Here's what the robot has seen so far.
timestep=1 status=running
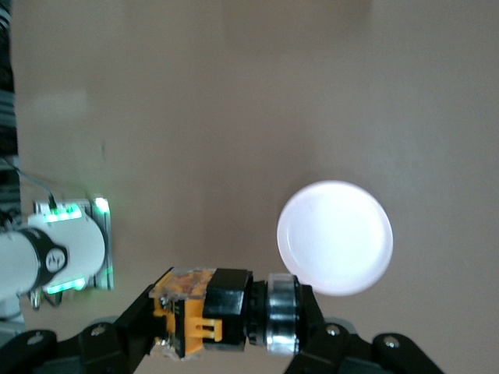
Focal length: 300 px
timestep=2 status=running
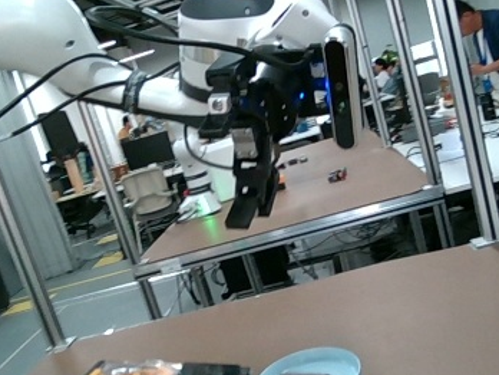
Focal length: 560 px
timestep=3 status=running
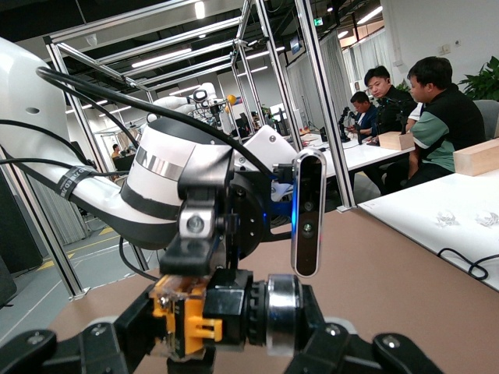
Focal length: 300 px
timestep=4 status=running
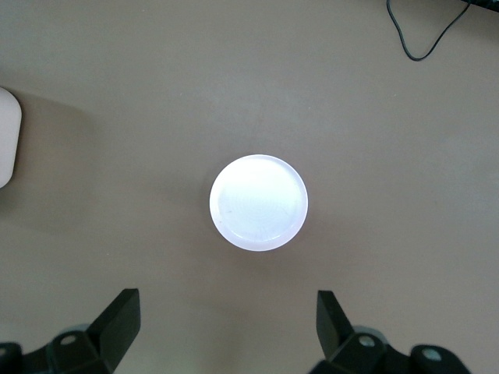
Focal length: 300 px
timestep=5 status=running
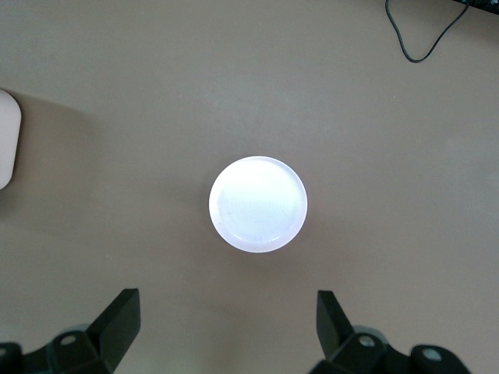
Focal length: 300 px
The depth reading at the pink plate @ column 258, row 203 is 587 mm.
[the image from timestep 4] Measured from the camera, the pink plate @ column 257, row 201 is 587 mm away.
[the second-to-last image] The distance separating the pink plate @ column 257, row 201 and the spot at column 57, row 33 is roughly 490 mm.
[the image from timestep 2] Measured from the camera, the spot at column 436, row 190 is 1913 mm away.
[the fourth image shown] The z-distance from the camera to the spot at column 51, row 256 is 612 mm.
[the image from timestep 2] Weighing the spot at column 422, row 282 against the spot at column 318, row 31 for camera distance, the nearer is the spot at column 318, row 31.
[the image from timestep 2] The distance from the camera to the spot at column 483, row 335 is 924 mm.
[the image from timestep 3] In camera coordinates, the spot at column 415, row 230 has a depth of 927 mm.
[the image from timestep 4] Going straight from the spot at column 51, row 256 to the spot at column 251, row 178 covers 440 mm.
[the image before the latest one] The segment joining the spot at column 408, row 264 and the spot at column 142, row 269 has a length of 538 mm.
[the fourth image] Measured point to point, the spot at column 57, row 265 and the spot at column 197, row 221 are 305 mm apart.
